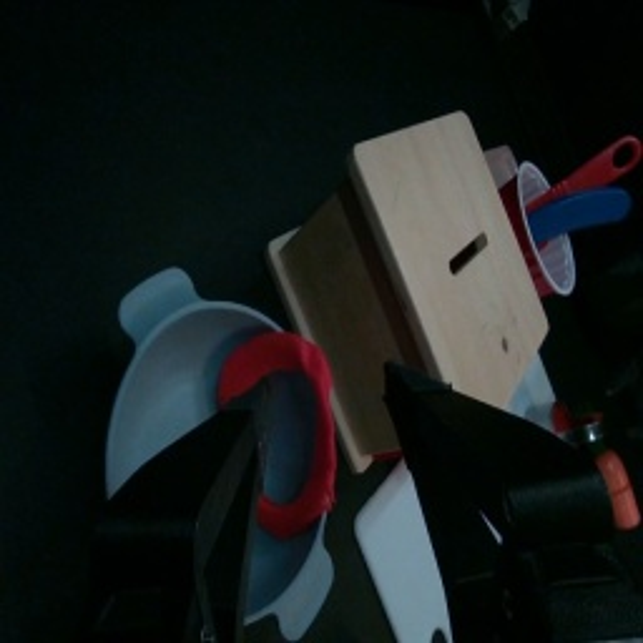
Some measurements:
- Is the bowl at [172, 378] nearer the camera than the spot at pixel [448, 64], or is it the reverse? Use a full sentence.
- Of the spot at pixel [448, 64] and the bowl at [172, 378], the one nearer the lens is the bowl at [172, 378].
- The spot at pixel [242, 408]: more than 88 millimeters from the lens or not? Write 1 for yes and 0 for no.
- 1
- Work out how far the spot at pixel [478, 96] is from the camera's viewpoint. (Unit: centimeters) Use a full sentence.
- The estimated depth of the spot at pixel [478, 96] from the camera is 53.7 centimeters.
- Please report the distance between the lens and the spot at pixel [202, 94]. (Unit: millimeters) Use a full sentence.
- Along the camera's viewing axis, the spot at pixel [202, 94] is 281 millimeters out.
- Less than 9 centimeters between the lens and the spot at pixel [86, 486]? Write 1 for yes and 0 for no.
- 0
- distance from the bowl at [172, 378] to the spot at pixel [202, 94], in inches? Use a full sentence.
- The direct distance between the bowl at [172, 378] and the spot at pixel [202, 94] works out to 6.4 inches.
